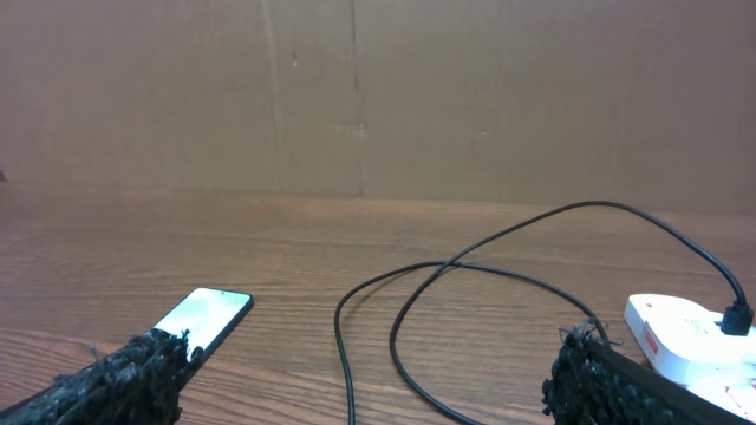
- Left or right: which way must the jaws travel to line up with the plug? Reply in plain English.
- Easy: right.
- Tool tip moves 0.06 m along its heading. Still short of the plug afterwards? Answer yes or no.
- yes
